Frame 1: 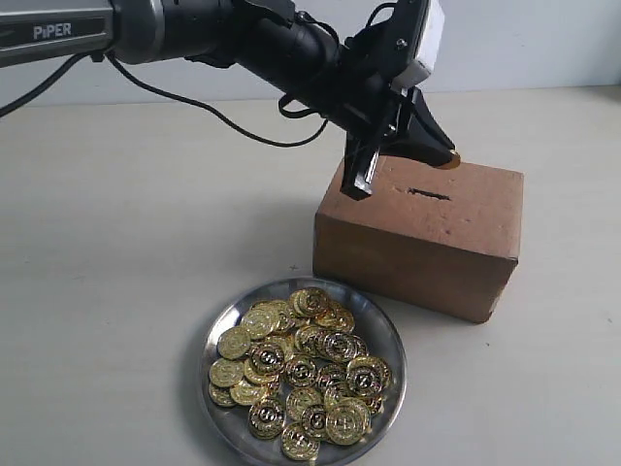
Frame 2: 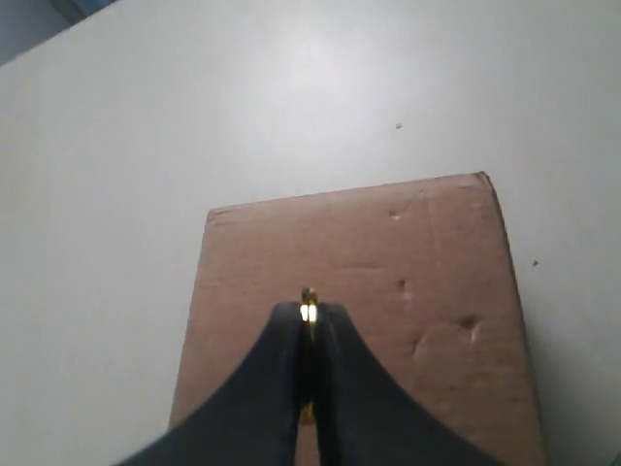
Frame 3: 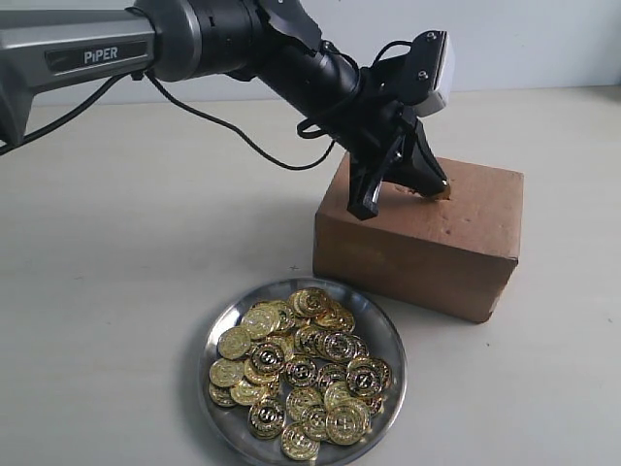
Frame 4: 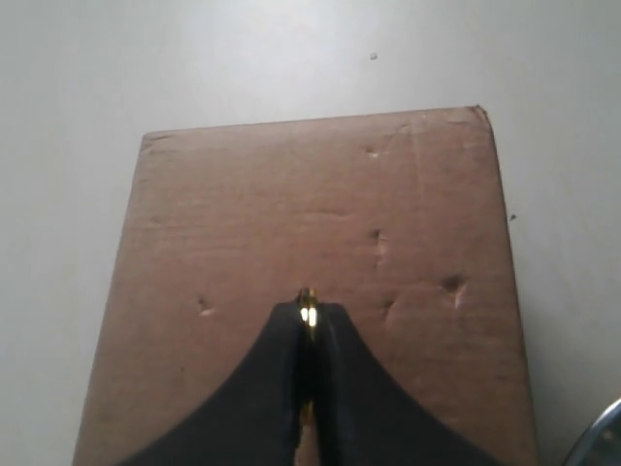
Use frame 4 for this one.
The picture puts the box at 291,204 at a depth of 0.164 m.
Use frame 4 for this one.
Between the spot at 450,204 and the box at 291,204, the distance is 0.052 m.
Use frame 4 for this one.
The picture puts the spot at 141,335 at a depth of 0.156 m.
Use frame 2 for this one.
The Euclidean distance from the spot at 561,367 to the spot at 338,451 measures 0.227 m.
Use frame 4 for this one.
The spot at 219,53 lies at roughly 0.356 m from the camera.
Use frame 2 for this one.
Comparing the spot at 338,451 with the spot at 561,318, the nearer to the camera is the spot at 338,451.
